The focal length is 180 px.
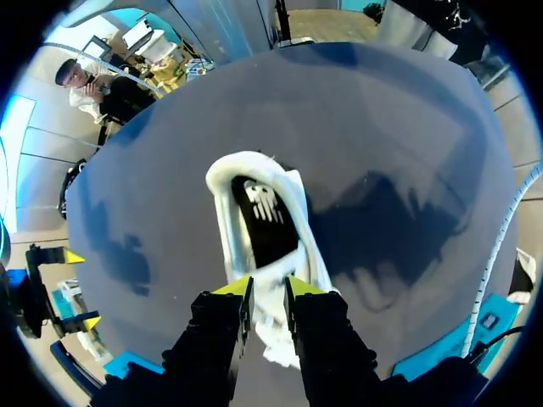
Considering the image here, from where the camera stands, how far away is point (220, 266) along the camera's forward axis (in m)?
0.24

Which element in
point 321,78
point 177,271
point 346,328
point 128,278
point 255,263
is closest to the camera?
point 346,328

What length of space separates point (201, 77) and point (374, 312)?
50.8 centimetres

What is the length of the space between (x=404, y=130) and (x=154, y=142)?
0.44 m

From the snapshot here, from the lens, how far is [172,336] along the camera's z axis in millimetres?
262

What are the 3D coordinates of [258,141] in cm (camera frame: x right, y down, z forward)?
(-1.7, -9.3, 24.0)

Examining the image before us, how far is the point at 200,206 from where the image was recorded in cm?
25.3

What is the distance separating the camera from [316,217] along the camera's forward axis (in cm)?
22.3

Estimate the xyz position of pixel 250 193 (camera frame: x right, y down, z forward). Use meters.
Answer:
(-0.022, -0.015, 0.199)

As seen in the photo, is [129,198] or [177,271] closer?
[177,271]

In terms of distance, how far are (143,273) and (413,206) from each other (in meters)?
0.48

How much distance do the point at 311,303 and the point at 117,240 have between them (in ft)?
1.40

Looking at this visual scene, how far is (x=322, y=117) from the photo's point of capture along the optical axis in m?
0.23

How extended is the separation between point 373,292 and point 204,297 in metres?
0.23

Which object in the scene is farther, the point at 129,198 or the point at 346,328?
the point at 129,198

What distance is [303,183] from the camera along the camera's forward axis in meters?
0.23

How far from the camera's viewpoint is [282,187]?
141mm

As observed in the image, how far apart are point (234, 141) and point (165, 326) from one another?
38.4 centimetres

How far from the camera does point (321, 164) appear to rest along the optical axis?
0.736 feet

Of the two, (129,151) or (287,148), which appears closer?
(287,148)

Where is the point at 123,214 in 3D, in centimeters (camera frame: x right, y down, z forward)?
(-31.3, 1.6, 28.9)

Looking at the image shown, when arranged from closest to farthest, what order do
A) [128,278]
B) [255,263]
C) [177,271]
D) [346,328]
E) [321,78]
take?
[346,328] < [255,263] < [321,78] < [177,271] < [128,278]

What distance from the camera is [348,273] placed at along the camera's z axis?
0.21 metres
